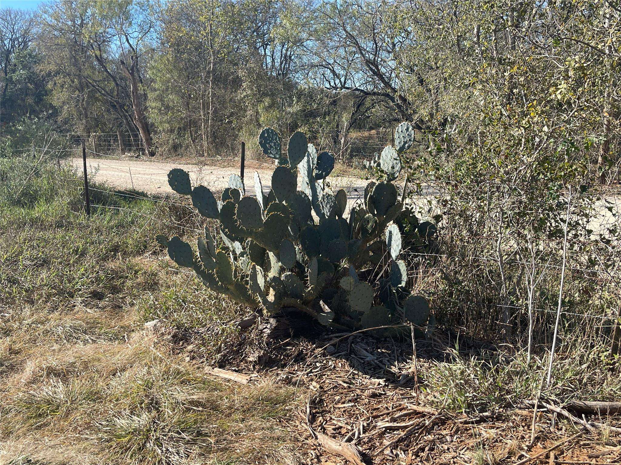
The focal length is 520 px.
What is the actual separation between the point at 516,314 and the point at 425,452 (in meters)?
1.38

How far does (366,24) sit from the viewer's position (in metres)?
14.2

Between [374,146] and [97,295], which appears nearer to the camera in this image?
[97,295]

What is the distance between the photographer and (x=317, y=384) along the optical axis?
10.8 ft

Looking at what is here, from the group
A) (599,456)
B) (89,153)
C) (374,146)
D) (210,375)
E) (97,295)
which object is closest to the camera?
(599,456)

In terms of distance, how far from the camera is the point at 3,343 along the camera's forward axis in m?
3.95

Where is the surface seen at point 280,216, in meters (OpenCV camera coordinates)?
(-0.21, -0.11, 3.54)

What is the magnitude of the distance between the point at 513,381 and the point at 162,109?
23.1 metres

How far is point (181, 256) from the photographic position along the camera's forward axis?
3865 mm

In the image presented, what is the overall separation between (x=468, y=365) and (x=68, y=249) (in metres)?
4.69

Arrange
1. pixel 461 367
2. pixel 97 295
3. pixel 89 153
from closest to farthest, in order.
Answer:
pixel 461 367 → pixel 97 295 → pixel 89 153

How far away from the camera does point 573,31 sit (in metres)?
5.05

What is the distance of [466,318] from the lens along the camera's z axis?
3.67m

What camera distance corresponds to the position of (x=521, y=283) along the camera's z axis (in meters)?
3.48

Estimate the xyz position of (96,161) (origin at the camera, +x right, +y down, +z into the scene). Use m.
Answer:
(-8.21, -2.73, 20.00)

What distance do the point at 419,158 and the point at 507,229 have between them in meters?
1.13

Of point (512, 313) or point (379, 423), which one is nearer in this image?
point (379, 423)

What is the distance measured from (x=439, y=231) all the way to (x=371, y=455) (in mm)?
2166

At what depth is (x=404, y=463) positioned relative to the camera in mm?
2506

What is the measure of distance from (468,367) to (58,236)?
5219 mm

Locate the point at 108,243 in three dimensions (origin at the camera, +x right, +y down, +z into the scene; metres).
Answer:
(-2.45, 0.13, 6.31)

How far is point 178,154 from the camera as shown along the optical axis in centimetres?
2317

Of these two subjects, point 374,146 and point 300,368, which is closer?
point 300,368
